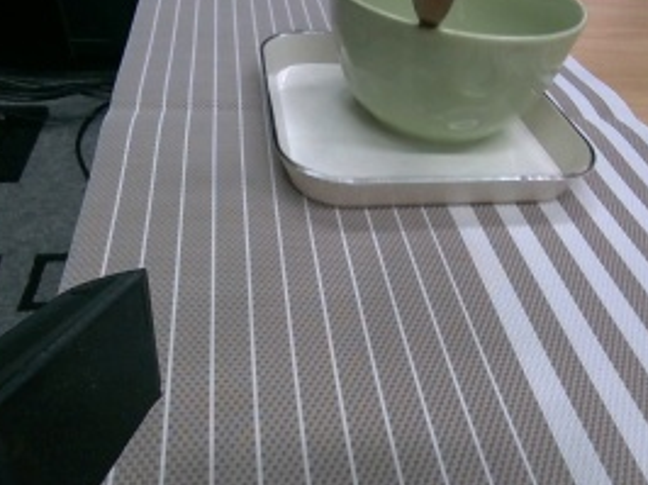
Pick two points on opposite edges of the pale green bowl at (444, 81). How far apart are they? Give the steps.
Real size ≈ 9.7 cm
Opposite edges: (342, 62), (561, 62)
Apparent size = 561 - 342 = 219 px
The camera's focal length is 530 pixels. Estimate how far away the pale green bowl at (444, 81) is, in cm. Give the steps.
Depth = focal length × real size / apparent size = 530 × 9.7 / 219 = 23.5 cm
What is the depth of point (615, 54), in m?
0.402
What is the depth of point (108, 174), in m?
0.229
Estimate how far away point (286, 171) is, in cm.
24.4
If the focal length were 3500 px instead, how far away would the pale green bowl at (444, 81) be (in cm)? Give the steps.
Depth = focal length × real size / apparent size = 3500 × 9.7 / 219 = 155.0 cm
